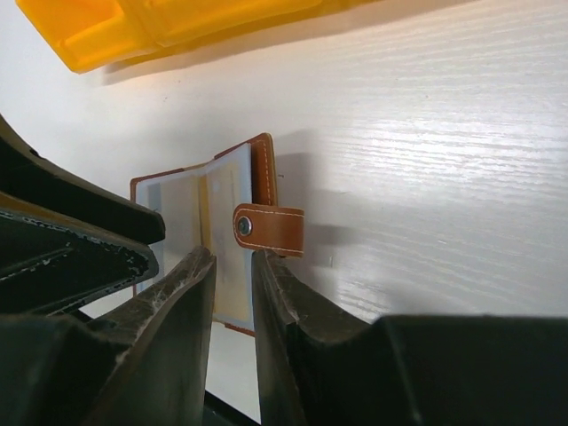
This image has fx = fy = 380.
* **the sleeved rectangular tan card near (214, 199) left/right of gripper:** left
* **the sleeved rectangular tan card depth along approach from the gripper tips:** 3 in
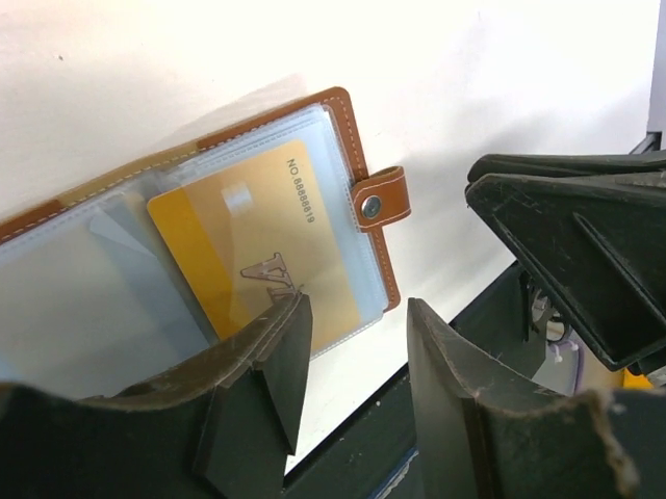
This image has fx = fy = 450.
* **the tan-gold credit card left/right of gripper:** left
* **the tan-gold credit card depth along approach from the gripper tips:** 1 in
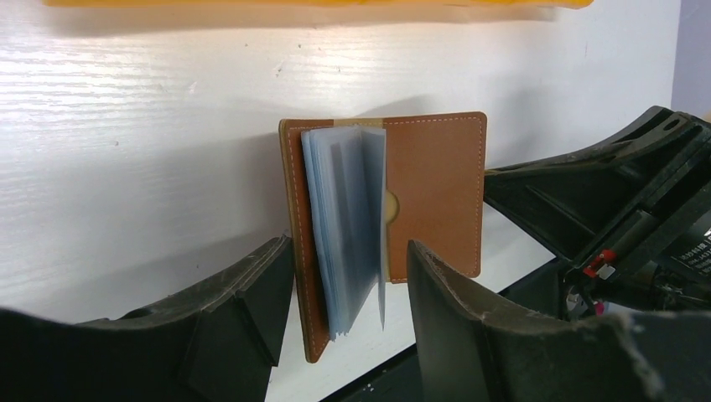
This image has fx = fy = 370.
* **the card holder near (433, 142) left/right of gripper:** right
